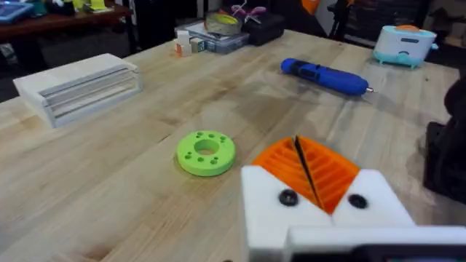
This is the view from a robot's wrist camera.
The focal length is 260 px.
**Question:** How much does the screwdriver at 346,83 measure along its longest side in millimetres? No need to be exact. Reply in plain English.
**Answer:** Roughly 220 millimetres at its longest.

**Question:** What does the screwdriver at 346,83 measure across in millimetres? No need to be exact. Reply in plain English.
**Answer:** Around 42 millimetres, I'd say.

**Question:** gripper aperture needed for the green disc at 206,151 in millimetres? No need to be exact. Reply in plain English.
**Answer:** About 85 millimetres, judging by the image.

